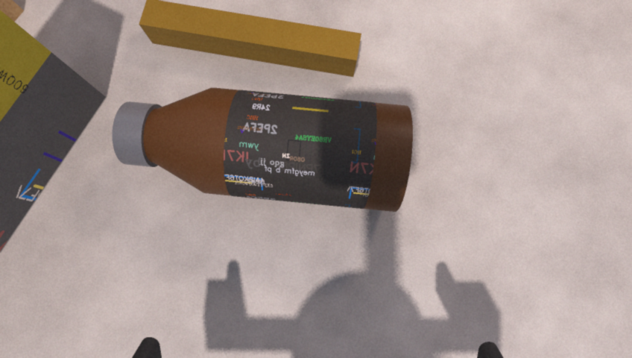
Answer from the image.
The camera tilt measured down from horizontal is 77°.
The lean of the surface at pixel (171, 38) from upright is 0°.
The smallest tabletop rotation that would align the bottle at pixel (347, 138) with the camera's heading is 86°.
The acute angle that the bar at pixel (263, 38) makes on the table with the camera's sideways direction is 10°.
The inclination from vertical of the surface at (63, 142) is 0°.
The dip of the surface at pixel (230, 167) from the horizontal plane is 41°.
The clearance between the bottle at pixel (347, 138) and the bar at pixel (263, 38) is 29 mm.
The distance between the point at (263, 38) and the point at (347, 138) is 84 mm.
